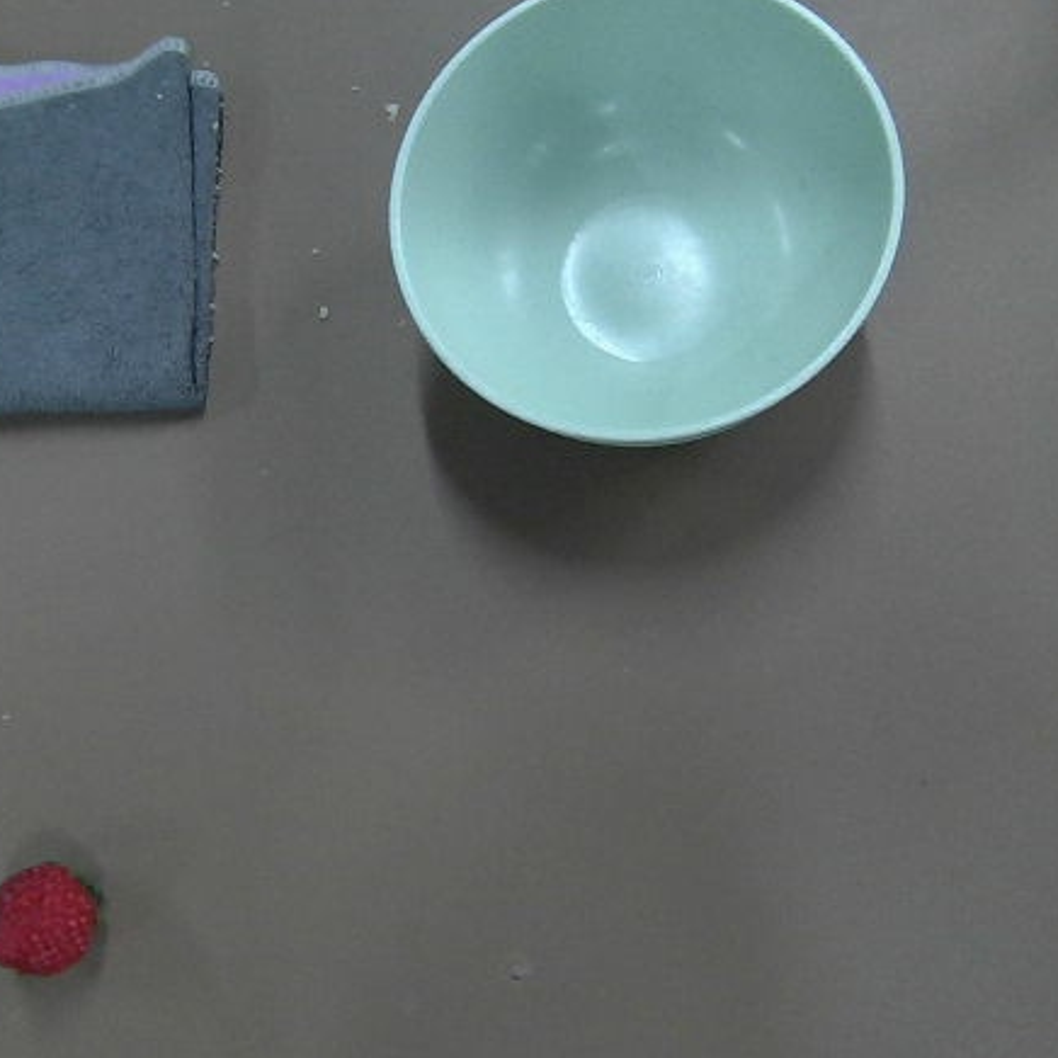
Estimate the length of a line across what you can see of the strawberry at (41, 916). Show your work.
Actual size ≈ 3.2 cm
Edges: (41, 862), (41, 976)
Size in pixels = 976 - 862 = 114 px
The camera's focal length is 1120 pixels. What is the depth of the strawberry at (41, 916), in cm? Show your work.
Depth = focal length · actual size / size in pixels = 1120 · 3.2 / 114 = 31.4 cm
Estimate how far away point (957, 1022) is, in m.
0.301
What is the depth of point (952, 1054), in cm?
30.0
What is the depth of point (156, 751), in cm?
35.1
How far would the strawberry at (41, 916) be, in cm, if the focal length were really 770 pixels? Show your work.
Depth = focal length · actual size / size in pixels = 770 · 3.2 / 114 = 21.6 cm
